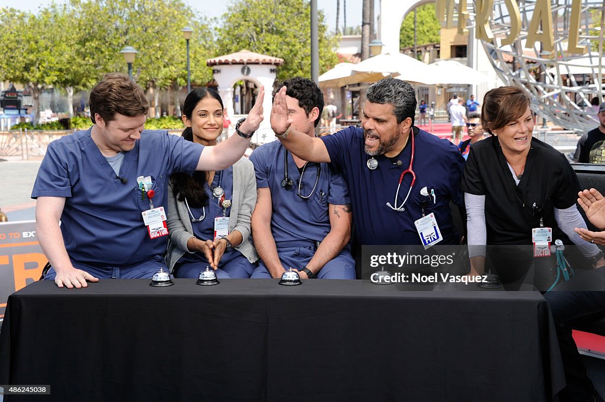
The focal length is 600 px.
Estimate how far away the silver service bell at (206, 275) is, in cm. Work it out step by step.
Endpoints: (196, 281), (219, 281)
Actual size ≈ 9.3 cm
Size in pixels = 219 − 196 = 23 px
Depth = focal length × actual size ÷ size in pixels = 600 × 9.3 ÷ 23 = 242.6 cm
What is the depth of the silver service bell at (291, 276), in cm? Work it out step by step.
Endpoints: (278, 281), (301, 281)
Actual size ≈ 9.4 cm
Size in pixels = 301 − 278 = 23 px
Depth = focal length × actual size ÷ size in pixels = 600 × 9.4 ÷ 23 = 245.2 cm
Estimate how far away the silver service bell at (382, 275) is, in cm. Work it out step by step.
Endpoints: (370, 277), (391, 276)
Actual size ≈ 8.3 cm
Size in pixels = √((391 − 370)² + (277 − 276)²) = 21 px
Depth = focal length × actual size ÷ size in pixels = 600 × 8.3 ÷ 21 = 237.1 cm
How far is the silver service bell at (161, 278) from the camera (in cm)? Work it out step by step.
Endpoints: (150, 283), (173, 283)
Actual size ≈ 9.8 cm
Size in pixels = 173 − 150 = 23 px
Depth = focal length × actual size ÷ size in pixels = 600 × 9.8 ÷ 23 = 255.7 cm
